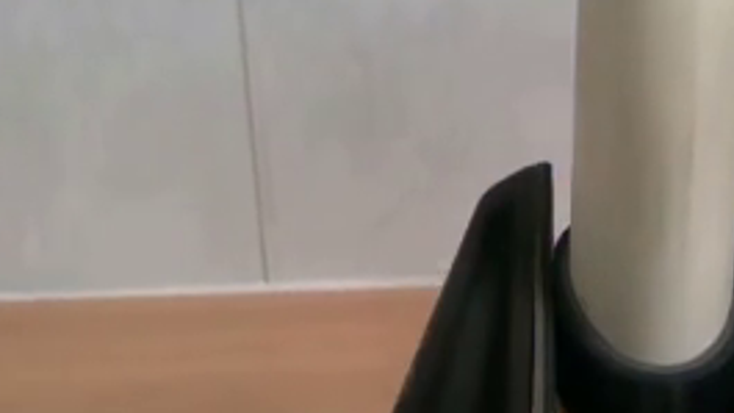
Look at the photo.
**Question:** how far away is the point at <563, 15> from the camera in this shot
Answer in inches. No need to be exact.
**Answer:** About 26 inches.

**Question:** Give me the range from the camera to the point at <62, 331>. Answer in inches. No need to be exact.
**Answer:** About 27 inches.

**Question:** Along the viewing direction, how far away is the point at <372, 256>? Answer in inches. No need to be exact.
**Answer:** About 30 inches.

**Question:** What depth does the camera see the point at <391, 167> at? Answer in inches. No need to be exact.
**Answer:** About 28 inches.

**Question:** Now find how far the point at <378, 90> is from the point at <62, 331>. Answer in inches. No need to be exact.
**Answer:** About 11 inches.

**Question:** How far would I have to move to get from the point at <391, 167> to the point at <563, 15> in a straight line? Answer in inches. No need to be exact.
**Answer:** About 7 inches.

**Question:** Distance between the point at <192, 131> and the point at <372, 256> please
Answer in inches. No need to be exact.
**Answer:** About 7 inches.

